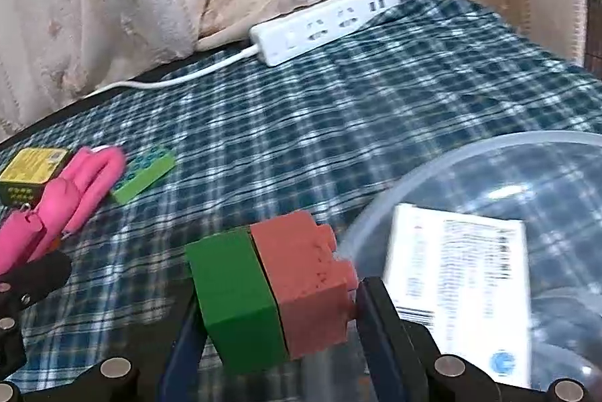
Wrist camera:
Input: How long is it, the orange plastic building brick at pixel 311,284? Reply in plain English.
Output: Approximately 0.041 meters.
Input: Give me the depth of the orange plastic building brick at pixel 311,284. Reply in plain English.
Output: I'd estimate 0.104 meters.
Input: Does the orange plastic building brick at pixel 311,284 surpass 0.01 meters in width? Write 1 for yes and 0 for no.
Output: 1
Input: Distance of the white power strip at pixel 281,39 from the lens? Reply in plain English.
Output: Roughly 0.433 meters.
